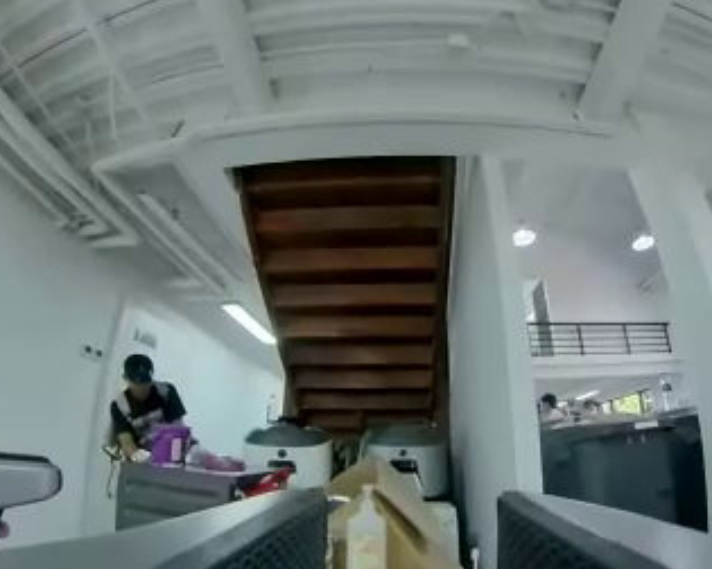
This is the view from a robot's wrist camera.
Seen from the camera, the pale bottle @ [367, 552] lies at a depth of 70 cm.
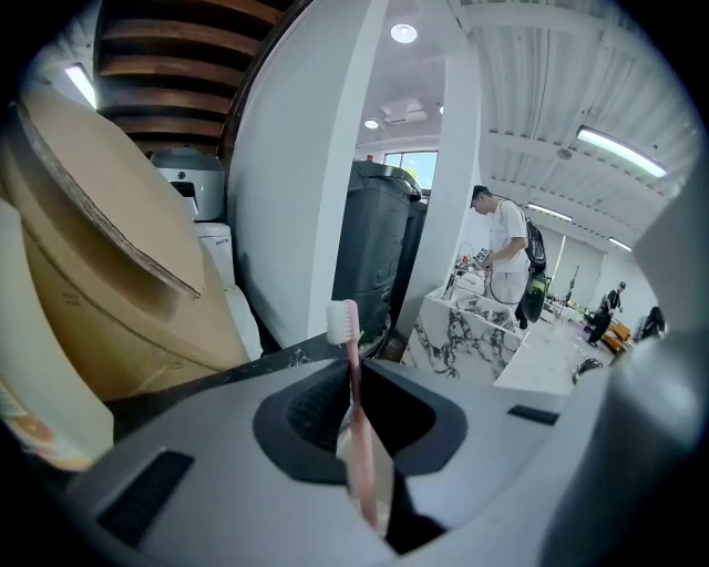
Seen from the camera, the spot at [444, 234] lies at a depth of 96 cm.
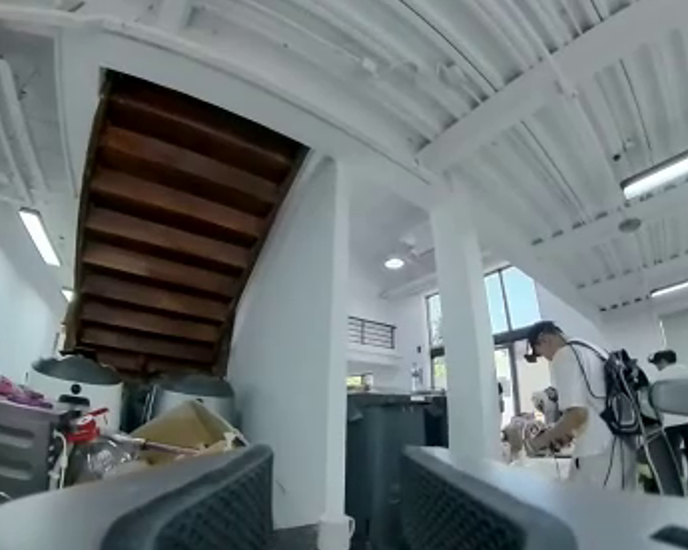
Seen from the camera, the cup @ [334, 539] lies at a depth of 58 cm.
